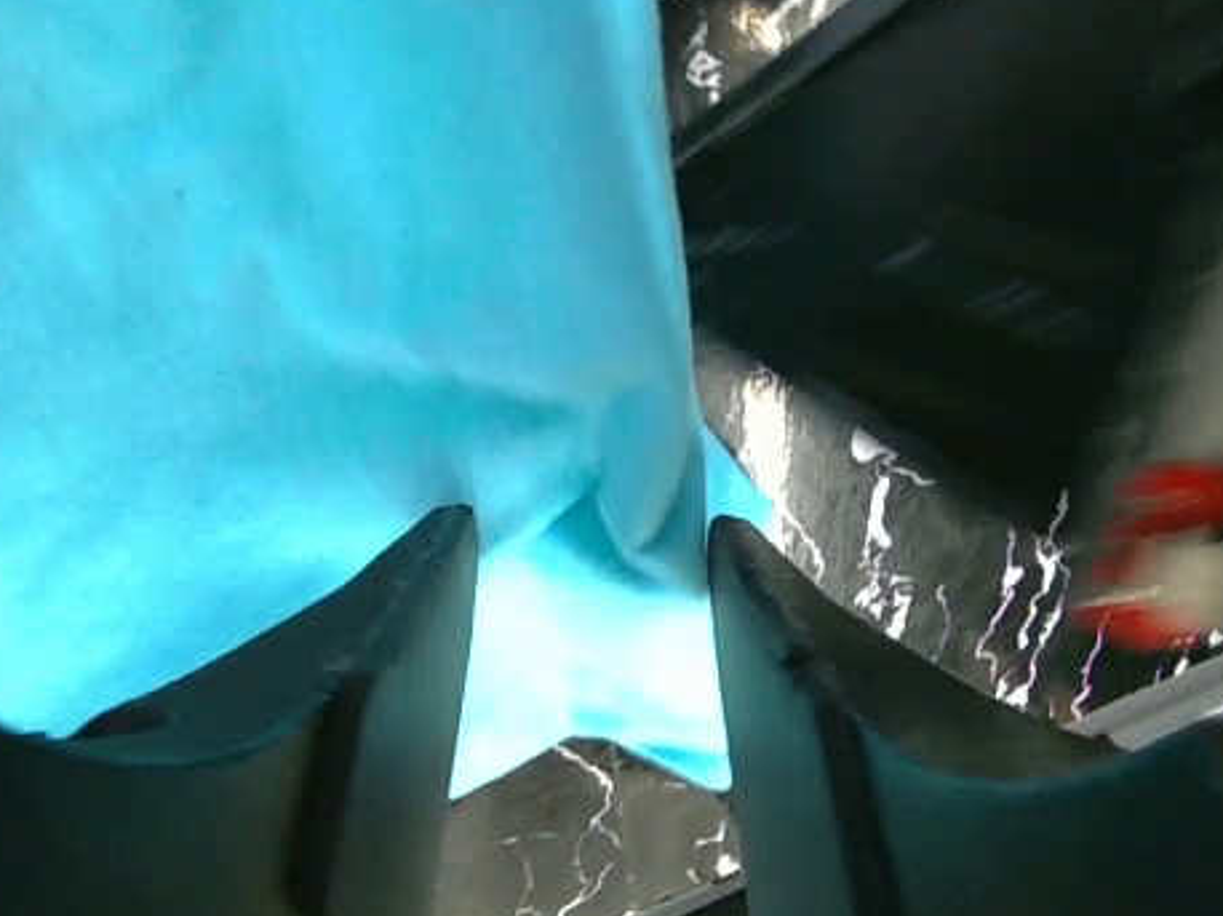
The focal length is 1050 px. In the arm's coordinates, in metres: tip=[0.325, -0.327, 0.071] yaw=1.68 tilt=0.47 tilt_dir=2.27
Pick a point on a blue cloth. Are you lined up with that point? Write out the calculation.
Blue cloth: at (212, 220)
Spot straight below the gripper: (550, 470)
Gap right in the picture: about -0.041 m
Gap up in the picture: about 0.042 m
Picture right, in the arm's axes = (cos(yaw), sin(yaw)) = (cos(1.68), sin(1.68)) = (-0.109, 0.994)
Picture up, in the arm's axes = (-sin(yaw), cos(yaw)) = (-0.994, -0.109)
Move = gap right * picture right + gap up * picture up = -0.041 * (-0.109, 0.994) + 0.042 * (-0.994, -0.109) = (-0.037, -0.045) m
New position = tip + move = (0.325, -0.327) + (-0.037, -0.045) = (0.288, -0.372) m
Distance to move = sqrt((-0.037)^2 + (-0.045)^2) = 0.058 m
Lined up (within 0.02 m)? 0.058 >= 0.02, so no
